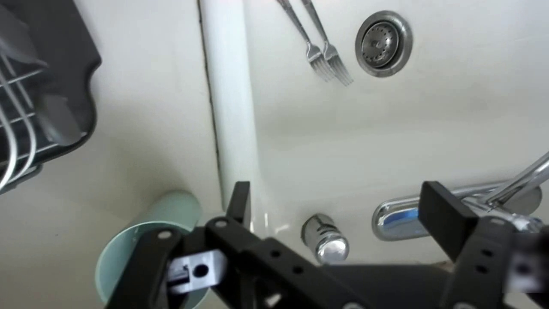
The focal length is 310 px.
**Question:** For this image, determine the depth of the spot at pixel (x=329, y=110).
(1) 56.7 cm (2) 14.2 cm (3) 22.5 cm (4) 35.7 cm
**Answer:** (1)

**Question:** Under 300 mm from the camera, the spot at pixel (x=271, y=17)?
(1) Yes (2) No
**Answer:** (2)

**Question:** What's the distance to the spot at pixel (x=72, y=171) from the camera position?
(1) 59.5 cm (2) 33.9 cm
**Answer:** (2)

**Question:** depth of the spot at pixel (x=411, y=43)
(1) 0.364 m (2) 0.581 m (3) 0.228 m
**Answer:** (2)

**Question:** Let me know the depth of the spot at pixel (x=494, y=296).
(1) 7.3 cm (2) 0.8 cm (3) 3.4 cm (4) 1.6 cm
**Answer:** (1)

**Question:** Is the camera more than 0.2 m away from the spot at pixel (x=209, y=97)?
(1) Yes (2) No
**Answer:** (1)

